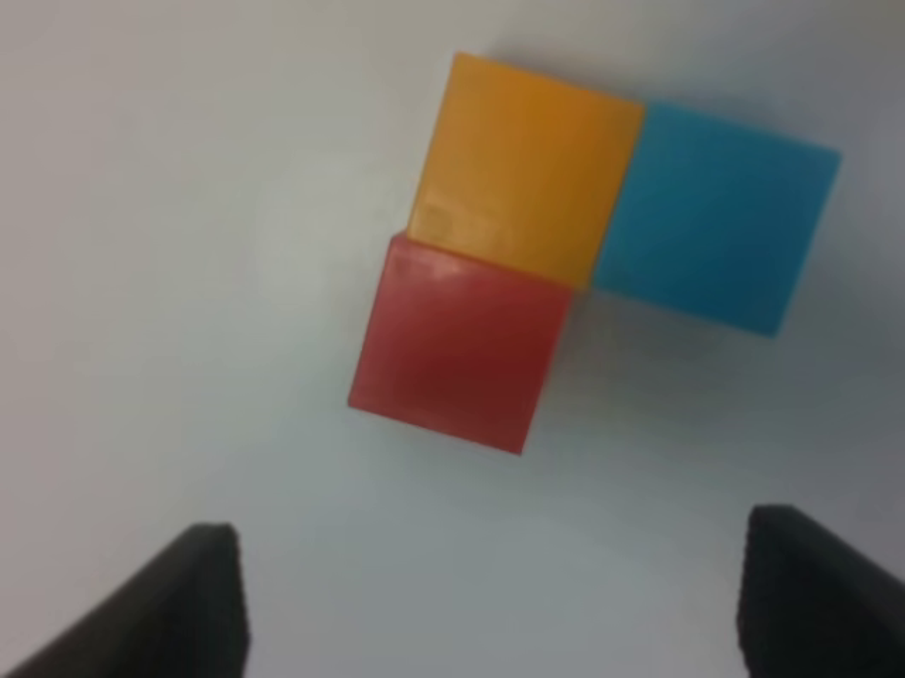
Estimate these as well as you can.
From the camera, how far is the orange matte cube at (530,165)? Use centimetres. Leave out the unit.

17.7

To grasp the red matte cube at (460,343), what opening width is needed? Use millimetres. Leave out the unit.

40

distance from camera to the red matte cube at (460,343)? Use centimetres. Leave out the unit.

18.7

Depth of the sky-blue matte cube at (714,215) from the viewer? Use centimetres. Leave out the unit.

17.8

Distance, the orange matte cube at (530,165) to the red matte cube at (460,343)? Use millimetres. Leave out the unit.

41

